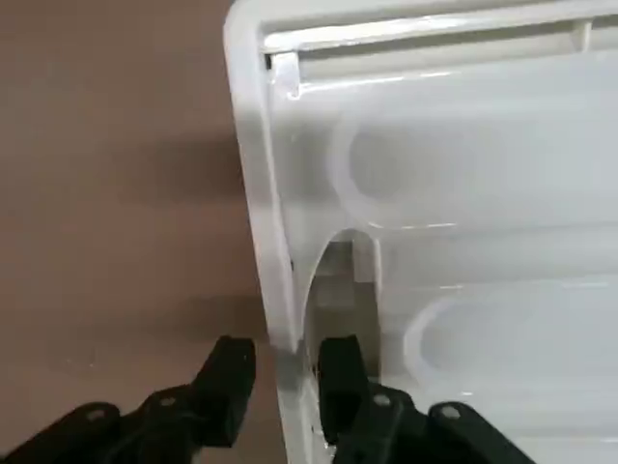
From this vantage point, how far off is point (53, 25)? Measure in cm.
Point (53, 25) lies at roughly 16.6 centimeters from the camera.
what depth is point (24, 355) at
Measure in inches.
Along the camera's viewing axis, point (24, 355) is 8.8 inches out.
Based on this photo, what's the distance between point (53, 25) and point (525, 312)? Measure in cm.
Taking depth into account, point (53, 25) and point (525, 312) are 25.0 centimeters apart.
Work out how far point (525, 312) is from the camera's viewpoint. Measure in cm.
Point (525, 312) appears at a camera distance of 17.0 centimeters.
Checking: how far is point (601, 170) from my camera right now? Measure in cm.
Point (601, 170) lies at roughly 14.7 centimeters from the camera.
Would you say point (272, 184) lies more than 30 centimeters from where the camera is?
No
